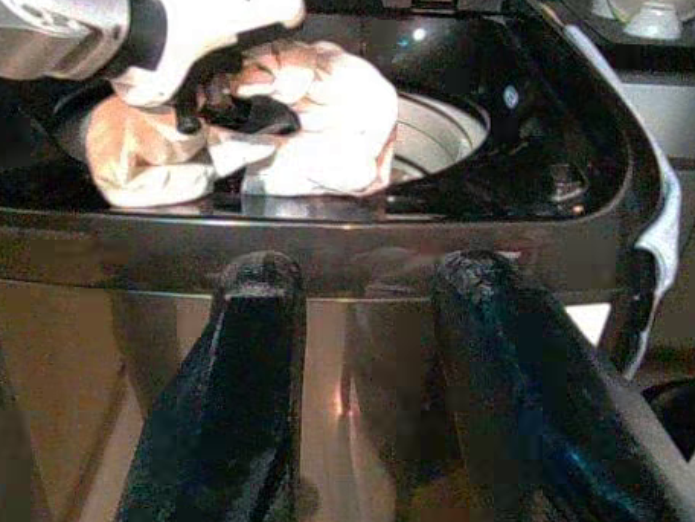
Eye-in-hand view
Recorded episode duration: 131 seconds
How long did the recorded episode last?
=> 131 seconds
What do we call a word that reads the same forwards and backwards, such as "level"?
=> A word that reads the same in both directions is called a palindrome.
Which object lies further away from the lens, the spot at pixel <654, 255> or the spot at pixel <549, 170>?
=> The spot at pixel <549, 170>
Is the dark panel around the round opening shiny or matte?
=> It is shiny, with bright reflections of light on it.
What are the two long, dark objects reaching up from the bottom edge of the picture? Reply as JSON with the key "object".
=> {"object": "gripper fingers"}
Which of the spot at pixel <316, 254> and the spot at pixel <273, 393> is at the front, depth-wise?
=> The spot at pixel <273, 393>
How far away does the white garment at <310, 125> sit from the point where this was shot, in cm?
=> 39.3 centimeters
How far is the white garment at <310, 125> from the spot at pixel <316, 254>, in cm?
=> 9.0 centimeters
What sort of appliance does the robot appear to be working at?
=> It appears to be working at a top-loading washing machine.
